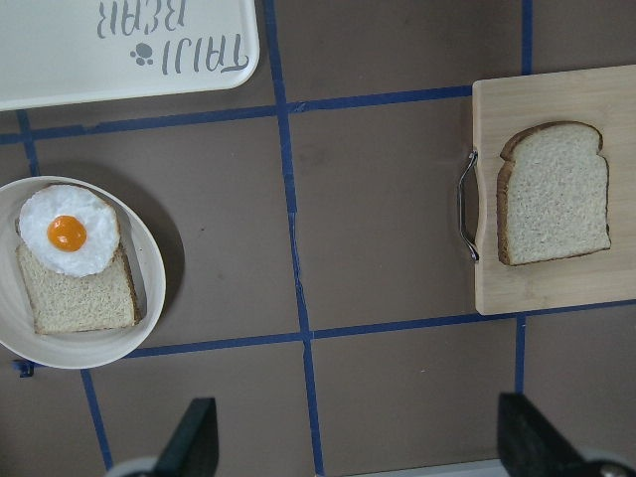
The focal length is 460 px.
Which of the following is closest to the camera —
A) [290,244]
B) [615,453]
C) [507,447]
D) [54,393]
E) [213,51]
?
[507,447]

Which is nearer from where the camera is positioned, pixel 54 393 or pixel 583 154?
pixel 583 154

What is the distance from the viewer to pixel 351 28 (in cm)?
42.4

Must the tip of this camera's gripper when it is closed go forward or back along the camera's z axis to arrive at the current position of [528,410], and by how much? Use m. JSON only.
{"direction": "back", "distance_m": 0.030}

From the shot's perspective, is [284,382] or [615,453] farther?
[615,453]

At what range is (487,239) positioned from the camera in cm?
46.7

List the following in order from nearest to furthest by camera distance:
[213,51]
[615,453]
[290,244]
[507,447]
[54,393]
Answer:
[507,447] → [213,51] → [290,244] → [54,393] → [615,453]

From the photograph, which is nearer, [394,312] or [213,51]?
[213,51]

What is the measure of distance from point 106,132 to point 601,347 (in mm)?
572

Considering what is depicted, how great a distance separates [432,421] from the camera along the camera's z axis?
536mm

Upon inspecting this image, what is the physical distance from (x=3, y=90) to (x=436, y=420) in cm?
56.3

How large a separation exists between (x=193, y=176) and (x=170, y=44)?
12.1 centimetres

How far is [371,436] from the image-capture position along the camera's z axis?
0.539 m

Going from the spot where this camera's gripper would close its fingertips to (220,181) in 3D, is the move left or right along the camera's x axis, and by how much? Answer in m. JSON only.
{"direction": "left", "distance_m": 0.110}

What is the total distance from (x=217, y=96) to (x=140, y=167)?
102mm

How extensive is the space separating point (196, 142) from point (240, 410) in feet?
0.984

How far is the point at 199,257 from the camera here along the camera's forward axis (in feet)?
1.562

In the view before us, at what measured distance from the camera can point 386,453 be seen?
0.545 m

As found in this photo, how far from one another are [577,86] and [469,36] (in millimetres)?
112

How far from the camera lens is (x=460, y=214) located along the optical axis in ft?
1.543

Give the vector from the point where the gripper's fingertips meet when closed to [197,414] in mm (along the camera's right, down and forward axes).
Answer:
(-47, -7, -28)

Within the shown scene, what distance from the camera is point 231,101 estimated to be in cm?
43.7

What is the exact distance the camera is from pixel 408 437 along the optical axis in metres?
0.541

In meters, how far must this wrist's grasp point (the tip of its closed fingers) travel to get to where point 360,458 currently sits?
0.438

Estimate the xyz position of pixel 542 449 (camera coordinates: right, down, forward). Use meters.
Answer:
(0.056, 0.053, 0.115)

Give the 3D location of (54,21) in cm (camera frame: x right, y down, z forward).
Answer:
(-23.8, -19.5, 41.1)

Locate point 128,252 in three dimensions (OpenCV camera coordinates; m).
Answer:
(-0.193, 0.014, 0.467)
